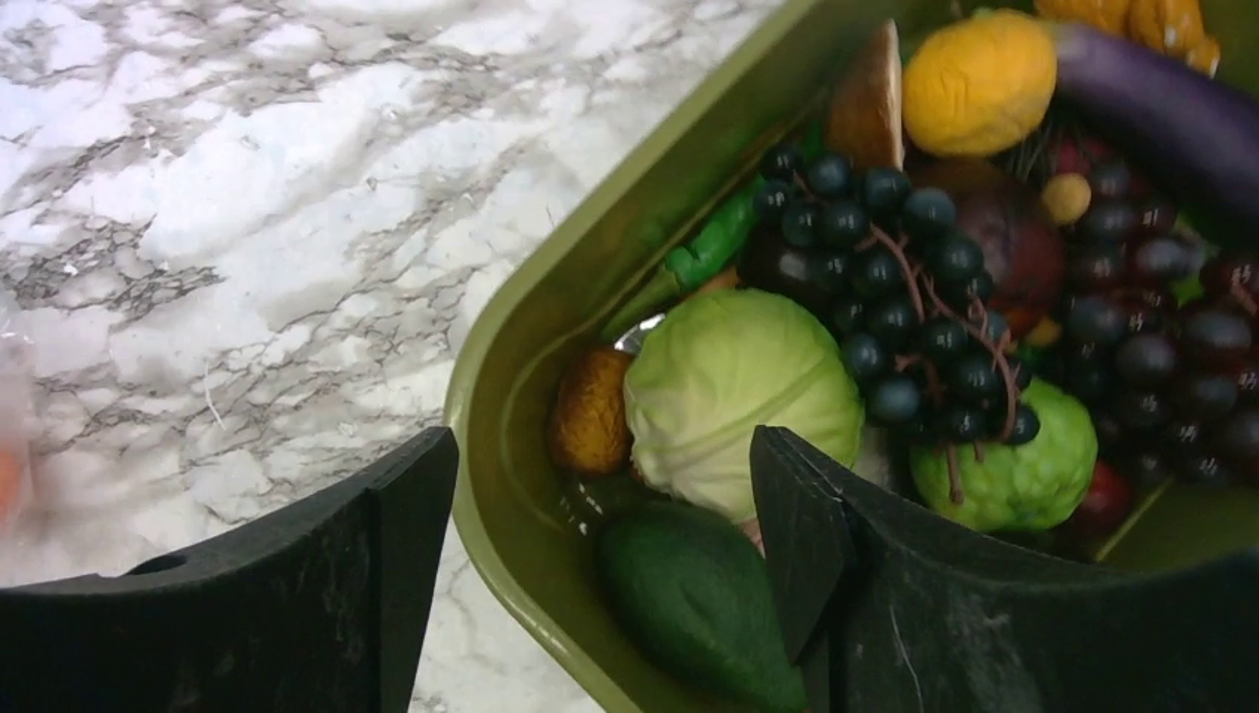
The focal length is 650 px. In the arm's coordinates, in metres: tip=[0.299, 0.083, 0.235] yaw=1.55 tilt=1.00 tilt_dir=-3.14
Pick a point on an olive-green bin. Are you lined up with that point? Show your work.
Olive-green bin: pixel (512, 490)
Where the gripper would land if it went straight down: (626, 440)
Error right in the image ≈ -0.039 m
Error up in the image ≈ -0.018 m
Image right, in the arm's axes = (cos(yaw), sin(yaw)) = (cos(1.55), sin(1.55)) = (0.021, 1.000)
Image up, in the arm's axes = (-sin(yaw), cos(yaw)) = (-1.000, 0.021)
Move = error right × image right + error up × image up = -0.039 × (0.021, 1.000) + (-0.018) × (-1.000, 0.021) = (0.017, -0.039) m
Target = tip + move = (0.299, 0.083) + (0.017, -0.039) = (0.316, 0.044) m
Distance to move = √(0.017² + (-0.039)²) = 0.043 m
Lined up (within 0.02 m)? 0.043 ≥ 0.02, so no
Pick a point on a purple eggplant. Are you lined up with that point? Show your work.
Purple eggplant: pixel (1169, 115)
Where the gripper would land if it went straight down: (626, 440)
Error right in the image ≈ 0.234 m
Error up in the image ≈ 0.136 m
Image right, in the arm's axes = (cos(yaw), sin(yaw)) = (cos(1.55), sin(1.55)) = (0.021, 1.000)
Image up, in the arm's axes = (-sin(yaw), cos(yaw)) = (-1.000, 0.021)
Move = error right × image right + error up × image up = 0.234 × (0.021, 1.000) + 0.136 × (-1.000, 0.021) = (-0.131, 0.237) m
Target = tip + move = (0.299, 0.083) + (-0.131, 0.237) = (0.168, 0.320) m
Distance to move = √((-0.131)² + 0.237²) = 0.271 m
Lined up (within 0.02 m)? 0.271 ≥ 0.02, so no
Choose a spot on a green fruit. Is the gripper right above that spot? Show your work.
Green fruit: pixel (1025, 489)
Where the gripper would land if it went straight down: (626, 440)
Error right in the image ≈ 0.157 m
Error up in the image ≈ -0.021 m
Image right, in the arm's axes = (cos(yaw), sin(yaw)) = (cos(1.55), sin(1.55)) = (0.021, 1.000)
Image up, in the arm's axes = (-sin(yaw), cos(yaw)) = (-1.000, 0.021)
Move = error right × image right + error up × image up = 0.157 × (0.021, 1.000) + (-0.021) × (-1.000, 0.021) = (0.024, 0.157) m
Target = tip + move = (0.299, 0.083) + (0.024, 0.157) = (0.323, 0.240) m
Distance to move = √(0.024² + 0.157²) = 0.159 m
Lined up (within 0.02 m)? 0.159 ≥ 0.02, so no
